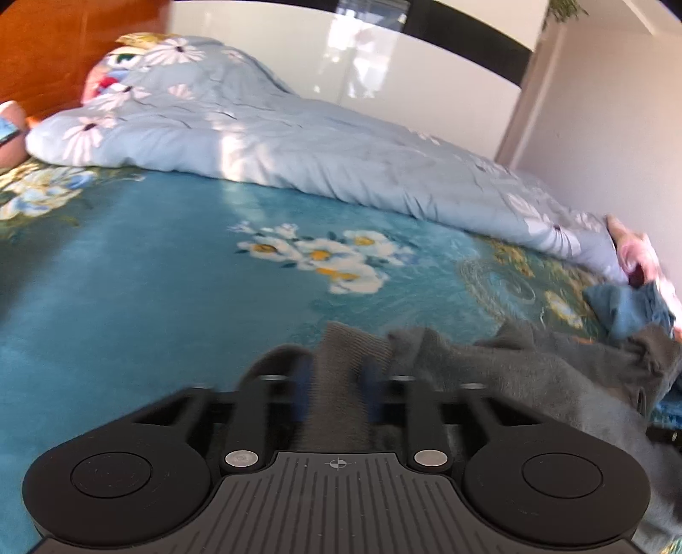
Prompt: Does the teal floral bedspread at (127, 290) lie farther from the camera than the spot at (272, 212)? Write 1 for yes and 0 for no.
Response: 0

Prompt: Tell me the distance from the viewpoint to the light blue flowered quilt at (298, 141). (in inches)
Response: Roughly 20.7in.

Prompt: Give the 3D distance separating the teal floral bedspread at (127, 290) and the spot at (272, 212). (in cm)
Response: Close to 22.7cm.

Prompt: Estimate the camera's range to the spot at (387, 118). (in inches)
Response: I'd estimate 61.6in.

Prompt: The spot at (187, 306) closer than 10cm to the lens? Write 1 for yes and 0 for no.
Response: 0

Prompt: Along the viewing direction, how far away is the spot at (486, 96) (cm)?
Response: The camera is 146.8cm from the spot at (486, 96).

